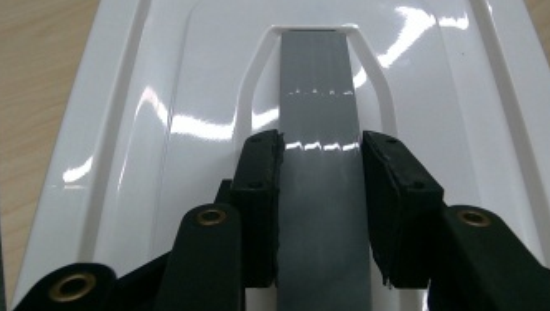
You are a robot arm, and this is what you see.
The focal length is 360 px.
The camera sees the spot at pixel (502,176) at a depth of 9.9 centimeters.
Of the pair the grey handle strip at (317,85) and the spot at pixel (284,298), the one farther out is the grey handle strip at (317,85).
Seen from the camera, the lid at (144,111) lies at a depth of 11.5 centimeters.
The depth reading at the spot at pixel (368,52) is 12.4 centimeters.
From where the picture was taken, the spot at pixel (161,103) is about 11.7 centimeters away.
